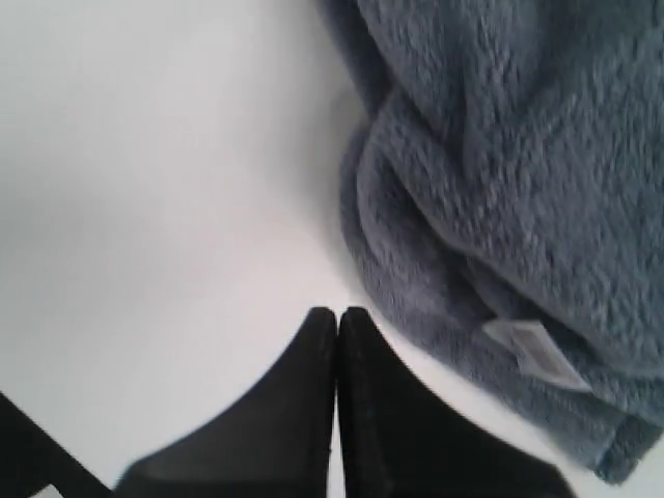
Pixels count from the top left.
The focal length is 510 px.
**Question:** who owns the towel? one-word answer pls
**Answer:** Unknown

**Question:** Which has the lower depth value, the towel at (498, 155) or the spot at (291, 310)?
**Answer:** towel at (498, 155)

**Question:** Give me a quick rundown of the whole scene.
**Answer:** A dark grey-blue towel lies bunched and folded on a plain white surface, filling much of the right side, with a small pale tag showing near its lower edge. Black gripper fingers come in from the bottom centre, and another dark shape sits in the lower left corner.

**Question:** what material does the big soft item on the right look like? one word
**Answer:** Fabric

